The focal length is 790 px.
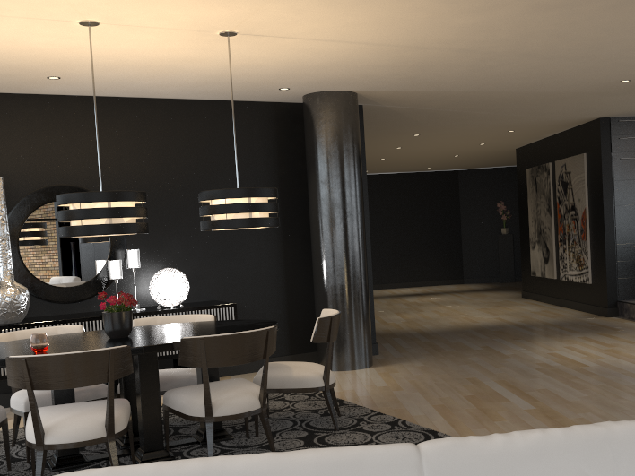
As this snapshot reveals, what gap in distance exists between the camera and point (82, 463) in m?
4.86

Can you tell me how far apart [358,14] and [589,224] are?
7126 mm

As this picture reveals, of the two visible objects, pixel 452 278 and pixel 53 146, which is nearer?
pixel 53 146

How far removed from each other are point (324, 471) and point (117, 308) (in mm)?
3392

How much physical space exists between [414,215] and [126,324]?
1423cm

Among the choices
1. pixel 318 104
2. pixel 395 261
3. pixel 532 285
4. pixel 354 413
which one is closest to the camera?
pixel 354 413

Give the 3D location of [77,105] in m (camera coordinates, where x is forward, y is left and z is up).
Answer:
(7.37, 2.16, 1.20)

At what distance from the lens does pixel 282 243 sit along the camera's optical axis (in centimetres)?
820

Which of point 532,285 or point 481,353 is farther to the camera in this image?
point 532,285

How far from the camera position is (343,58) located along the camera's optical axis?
6.37 m

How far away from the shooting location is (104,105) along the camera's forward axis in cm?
747

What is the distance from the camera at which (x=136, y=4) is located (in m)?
4.71

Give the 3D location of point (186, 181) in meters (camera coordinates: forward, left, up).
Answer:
(7.78, 1.26, 0.54)

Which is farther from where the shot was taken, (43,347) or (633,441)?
(43,347)

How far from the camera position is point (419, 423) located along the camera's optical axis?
5.41 meters

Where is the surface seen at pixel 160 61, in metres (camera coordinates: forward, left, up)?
(6.19, 1.19, 1.34)

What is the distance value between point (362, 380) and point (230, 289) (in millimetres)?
1686

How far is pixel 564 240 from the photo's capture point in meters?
12.0

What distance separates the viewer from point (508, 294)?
1521cm

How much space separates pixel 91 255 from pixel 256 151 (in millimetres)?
1928

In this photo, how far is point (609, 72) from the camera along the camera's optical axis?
24.4ft

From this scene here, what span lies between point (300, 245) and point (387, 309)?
18.6 ft

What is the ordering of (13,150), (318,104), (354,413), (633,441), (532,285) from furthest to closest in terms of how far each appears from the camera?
(532,285) > (318,104) > (13,150) > (354,413) > (633,441)
